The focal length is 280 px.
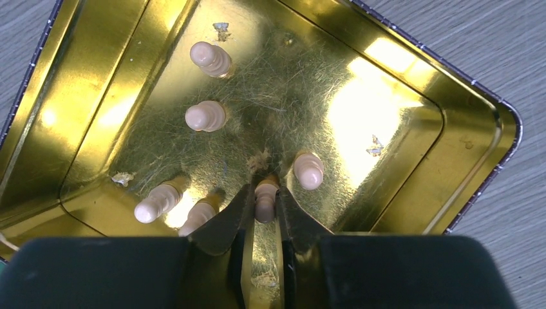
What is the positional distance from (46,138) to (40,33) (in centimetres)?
6.9

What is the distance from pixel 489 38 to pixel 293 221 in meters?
0.14

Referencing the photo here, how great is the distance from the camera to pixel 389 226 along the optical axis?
0.464ft

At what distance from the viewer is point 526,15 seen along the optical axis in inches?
5.48

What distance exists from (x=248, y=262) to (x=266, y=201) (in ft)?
0.12

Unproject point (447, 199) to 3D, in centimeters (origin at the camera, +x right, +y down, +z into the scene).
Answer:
(7.2, 1.7, 11.2)

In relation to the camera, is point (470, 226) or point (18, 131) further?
point (470, 226)

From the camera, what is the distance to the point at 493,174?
0.10m

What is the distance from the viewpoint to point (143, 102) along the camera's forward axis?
155 millimetres

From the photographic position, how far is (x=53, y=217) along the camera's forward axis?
0.15 metres

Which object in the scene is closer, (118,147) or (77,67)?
(77,67)

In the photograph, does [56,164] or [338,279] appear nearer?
[338,279]

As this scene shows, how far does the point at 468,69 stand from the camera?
14.6cm

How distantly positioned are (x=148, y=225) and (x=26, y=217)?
59 millimetres

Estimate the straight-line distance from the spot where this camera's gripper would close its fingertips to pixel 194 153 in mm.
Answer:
45

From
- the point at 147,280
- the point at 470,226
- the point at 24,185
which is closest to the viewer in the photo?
the point at 147,280

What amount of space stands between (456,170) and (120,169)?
0.17 m

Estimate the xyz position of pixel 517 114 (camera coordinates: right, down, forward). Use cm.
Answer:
(8.6, -1.5, 9.6)

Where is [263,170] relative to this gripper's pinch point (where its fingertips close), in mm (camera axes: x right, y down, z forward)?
(-1, -11, 8)

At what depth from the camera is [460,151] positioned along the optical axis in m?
0.12

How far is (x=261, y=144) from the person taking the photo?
0.508 feet

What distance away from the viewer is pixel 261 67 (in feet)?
0.48

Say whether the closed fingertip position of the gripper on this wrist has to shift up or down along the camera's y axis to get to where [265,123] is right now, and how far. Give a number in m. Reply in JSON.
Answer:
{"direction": "up", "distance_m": 0.037}

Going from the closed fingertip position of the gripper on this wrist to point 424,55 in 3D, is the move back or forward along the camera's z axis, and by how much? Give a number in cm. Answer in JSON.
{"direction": "back", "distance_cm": 5.3}

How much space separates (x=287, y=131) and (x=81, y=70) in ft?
0.34

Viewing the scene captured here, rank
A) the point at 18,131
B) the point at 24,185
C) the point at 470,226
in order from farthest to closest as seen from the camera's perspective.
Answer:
the point at 470,226, the point at 24,185, the point at 18,131

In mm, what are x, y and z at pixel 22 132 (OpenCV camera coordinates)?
(-106, -11, 118)
